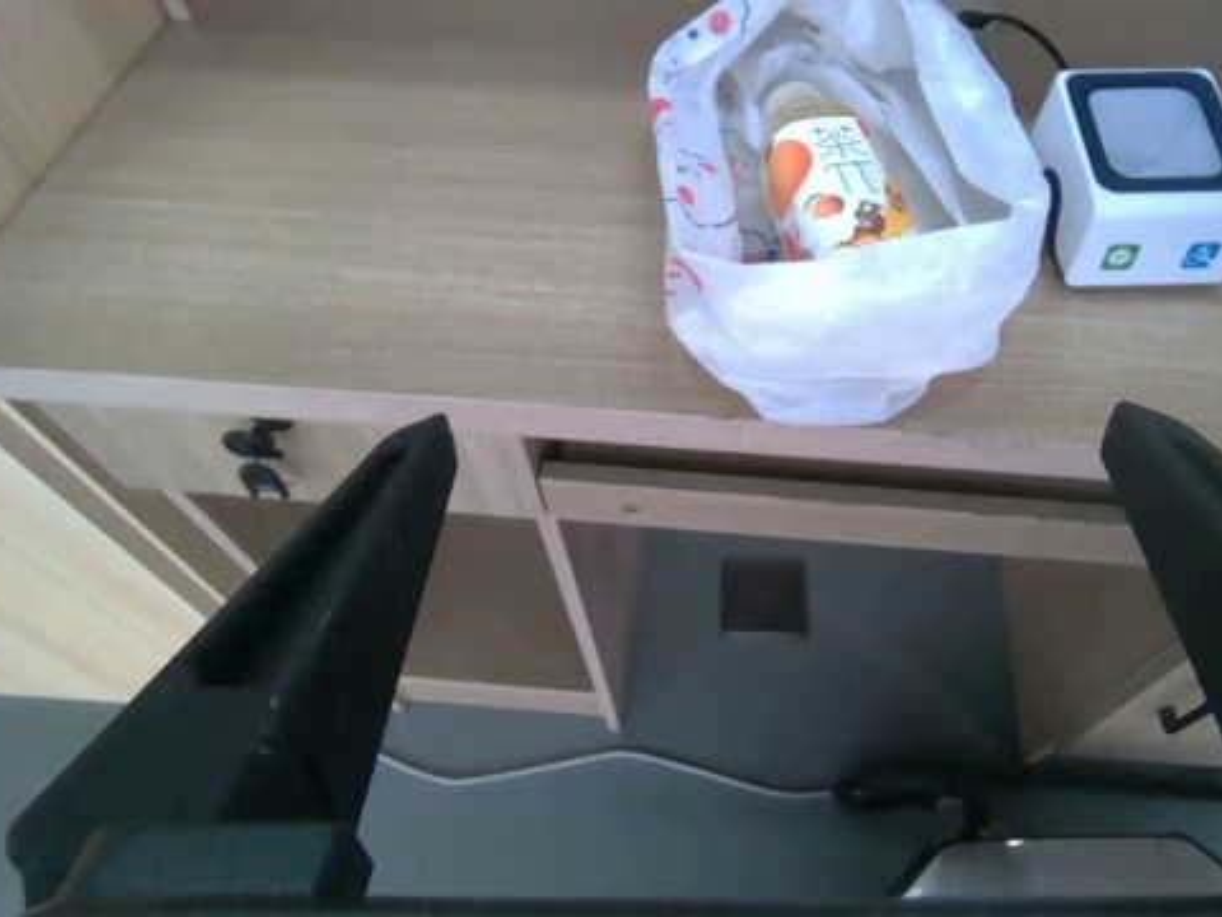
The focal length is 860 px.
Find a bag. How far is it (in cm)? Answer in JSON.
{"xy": [851, 304], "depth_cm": 35.8}
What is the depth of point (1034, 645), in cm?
100.9
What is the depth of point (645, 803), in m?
0.994
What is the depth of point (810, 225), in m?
0.420
